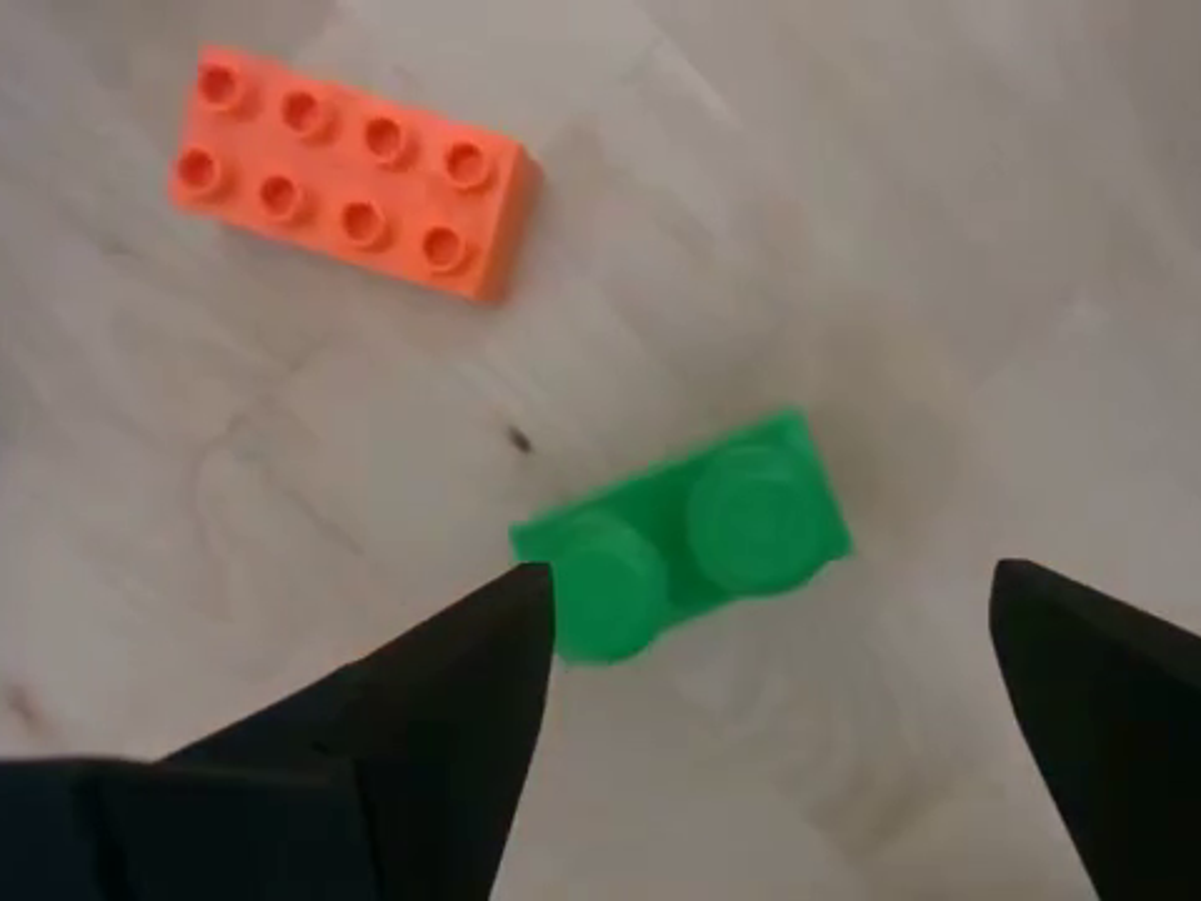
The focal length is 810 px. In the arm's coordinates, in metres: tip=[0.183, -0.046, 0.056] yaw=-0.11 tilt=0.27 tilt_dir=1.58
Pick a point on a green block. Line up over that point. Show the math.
Green block: pixel (719, 529)
Where the gripper would land: (759, 544)
Error right in the picture ≈ -0.007 m
Error up in the picture ≈ 0.003 m
Picture right, in the arm's axes = (cos(yaw), sin(yaw)) = (cos(-0.11), sin(-0.11)) = (0.994, -0.110)
Picture up, in the arm's axes = (-sin(yaw), cos(yaw)) = (0.110, 0.994)
Move = error right × picture right + error up × picture up = -0.007 × (0.994, -0.110) + 0.003 × (0.110, 0.994) = (-0.007, 0.004) m
Target = tip + move = (0.183, -0.046) + (-0.007, 0.004) = (0.176, -0.042) m
Length of the move = √((-0.007)² + 0.004²) = 0.008 m
Lined up before the move (within 0.02 m)? 0.008 < 0.02, so yes
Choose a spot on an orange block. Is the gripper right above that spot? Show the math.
Orange block: pixel (334, 171)
Where the gripper would land: (759, 544)
Error right in the picture ≈ -0.080 m
Error up in the picture ≈ 0.068 m
Picture right, in the arm's axes = (cos(yaw), sin(yaw)) = (cos(-0.11), sin(-0.11)) = (0.994, -0.110)
Picture up, in the arm's axes = (-sin(yaw), cos(yaw)) = (0.110, 0.994)
Move = error right × picture right + error up × picture up = -0.080 × (0.994, -0.110) + 0.068 × (0.110, 0.994) = (-0.072, 0.076) m
Target = tip + move = (0.183, -0.046) + (-0.072, 0.076) = (0.111, 0.030) m
Length of the move = √((-0.072)² + 0.076²) = 0.105 m
Lined up (within 0.02 m)? 0.105 ≥ 0.02, so no
